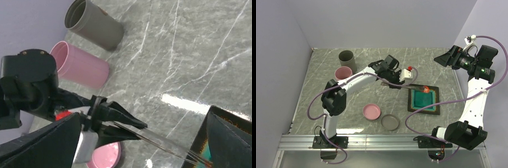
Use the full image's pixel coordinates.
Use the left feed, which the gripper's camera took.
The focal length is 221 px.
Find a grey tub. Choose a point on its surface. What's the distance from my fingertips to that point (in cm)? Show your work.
Where the fingertips would meet: pixel (142, 118), depth ≈ 14.9 cm
Grey tub: pixel (93, 24), depth ≈ 64.4 cm
Forward = object depth − fingertip depth = 64.4 − 14.9 = 49.5 cm
Right of the fingertips ≈ -16.3 cm
Down from the fingertips ≈ -21.3 cm
Straight-line distance = √(forward² + right² + down²) = √(49.5² + (-16.3)² + (-21.3)²) = 56.3 cm
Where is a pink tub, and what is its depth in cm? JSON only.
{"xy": [82, 66], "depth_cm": 64.1}
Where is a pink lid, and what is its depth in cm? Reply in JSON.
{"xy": [104, 157], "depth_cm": 61.8}
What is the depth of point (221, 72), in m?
0.493
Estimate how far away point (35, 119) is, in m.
0.932
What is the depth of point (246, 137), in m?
0.099
